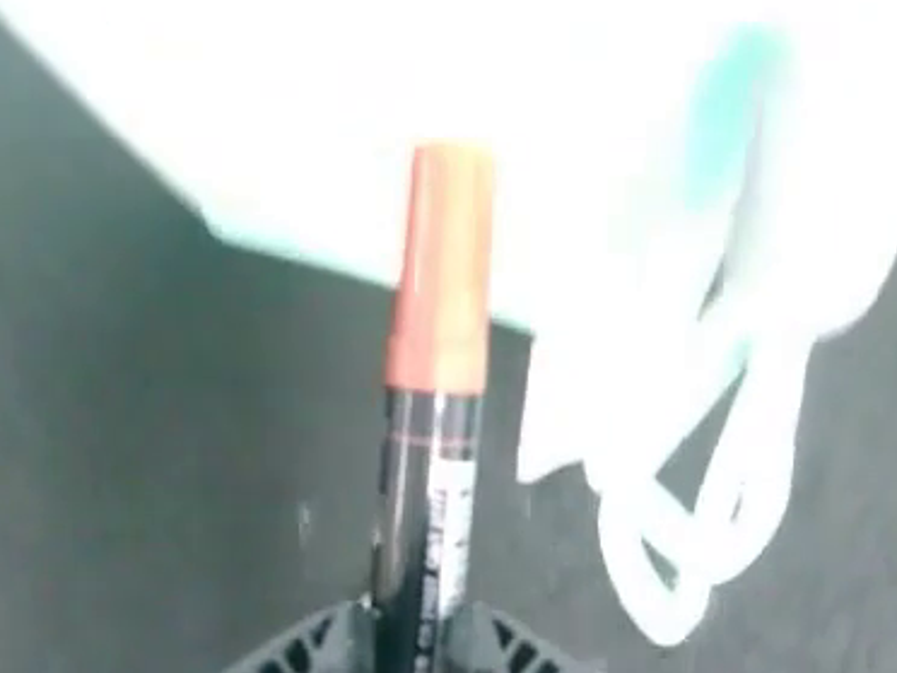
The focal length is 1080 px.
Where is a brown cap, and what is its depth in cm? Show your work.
Location: (440, 334)
Opposite edges: (434, 392), (454, 142)
Apparent span = sqrt((454 - 434)^2 + (392 - 142)^2) = 251 px
Actual span: about 3.2 cm
Distance from the camera = focal length * actual span / apparent span = 1080 * 3.2 / 251 = 13.8 cm
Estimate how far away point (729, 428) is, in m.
0.272
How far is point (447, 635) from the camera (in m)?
0.144
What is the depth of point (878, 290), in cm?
27.7
